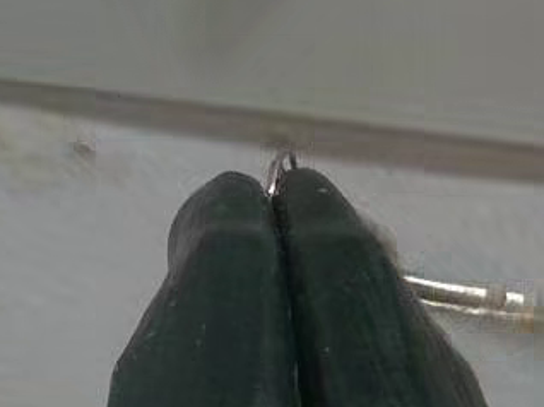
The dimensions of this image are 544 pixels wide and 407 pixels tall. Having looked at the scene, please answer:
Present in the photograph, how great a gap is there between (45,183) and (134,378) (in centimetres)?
12.1

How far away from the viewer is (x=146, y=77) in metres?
0.15

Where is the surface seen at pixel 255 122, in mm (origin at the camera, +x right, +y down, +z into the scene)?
(-4, -19, 156)

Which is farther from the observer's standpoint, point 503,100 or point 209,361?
point 503,100

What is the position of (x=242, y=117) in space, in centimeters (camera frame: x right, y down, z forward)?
(-0.7, -2.0, 15.6)

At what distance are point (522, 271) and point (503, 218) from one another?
1.5 centimetres

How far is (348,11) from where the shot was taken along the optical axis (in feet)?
0.46

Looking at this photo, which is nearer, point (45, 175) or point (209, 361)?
point (209, 361)

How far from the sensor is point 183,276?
0.07 metres

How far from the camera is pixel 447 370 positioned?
6.5cm

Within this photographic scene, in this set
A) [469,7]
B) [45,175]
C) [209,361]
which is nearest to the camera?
[209,361]

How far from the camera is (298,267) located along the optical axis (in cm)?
7.2

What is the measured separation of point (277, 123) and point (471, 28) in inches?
1.77

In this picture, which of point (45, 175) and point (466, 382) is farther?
point (45, 175)

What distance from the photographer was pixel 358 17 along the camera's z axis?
14.1cm

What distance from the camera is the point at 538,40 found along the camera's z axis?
0.14 metres

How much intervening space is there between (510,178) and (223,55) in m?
0.07

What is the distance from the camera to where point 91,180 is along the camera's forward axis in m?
0.17

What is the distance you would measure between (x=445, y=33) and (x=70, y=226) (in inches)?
4.07

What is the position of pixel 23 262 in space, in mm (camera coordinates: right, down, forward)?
(-69, 16, 185)

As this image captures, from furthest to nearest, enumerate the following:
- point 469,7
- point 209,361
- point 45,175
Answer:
1. point 45,175
2. point 469,7
3. point 209,361

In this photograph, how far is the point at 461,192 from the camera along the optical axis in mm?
159

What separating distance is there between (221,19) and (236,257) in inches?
3.39
